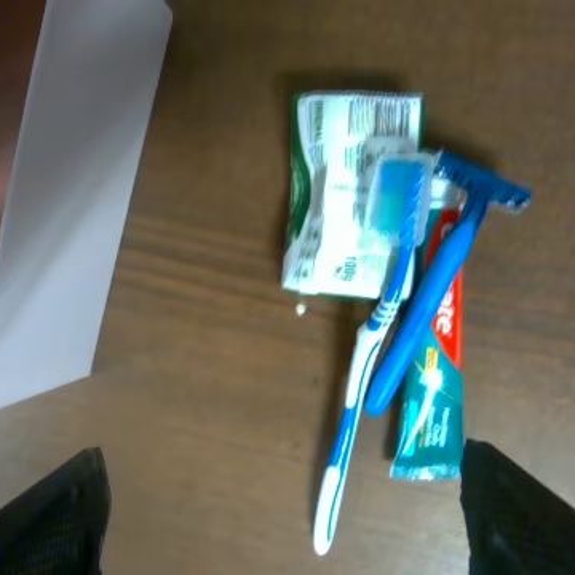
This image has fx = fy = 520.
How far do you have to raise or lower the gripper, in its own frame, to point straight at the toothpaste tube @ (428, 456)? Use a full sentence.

For the arm to point straight at the toothpaste tube @ (428, 456), its up/down shift in the gripper's frame is 96 mm down.

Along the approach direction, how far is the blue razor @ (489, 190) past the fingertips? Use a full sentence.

Along the tool axis, the blue razor @ (489, 190) sits beyond the tool tip by 137 mm.

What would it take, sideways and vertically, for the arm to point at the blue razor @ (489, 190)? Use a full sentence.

For a straight-on approach to the blue razor @ (489, 190), shift the end effector 89 mm to the right and 19 mm up.

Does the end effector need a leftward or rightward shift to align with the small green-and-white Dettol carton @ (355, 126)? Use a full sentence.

Measured against the claw, the small green-and-white Dettol carton lies right.

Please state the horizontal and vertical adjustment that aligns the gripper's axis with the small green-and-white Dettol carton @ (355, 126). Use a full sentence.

To line the gripper up with the small green-and-white Dettol carton @ (355, 126) in its own frame, it should move 35 mm to the right and 41 mm up.

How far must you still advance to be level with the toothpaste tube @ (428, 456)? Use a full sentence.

Along where the gripper points, the separation between its tips and the toothpaste tube @ (428, 456) is 109 mm.

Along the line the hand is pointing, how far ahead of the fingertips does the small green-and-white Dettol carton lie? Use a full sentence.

Along where the gripper points, the separation between its tips and the small green-and-white Dettol carton is 156 mm.

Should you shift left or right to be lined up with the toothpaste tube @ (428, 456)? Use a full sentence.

To bring the tool in line with the toothpaste tube @ (428, 456), nudge it right.

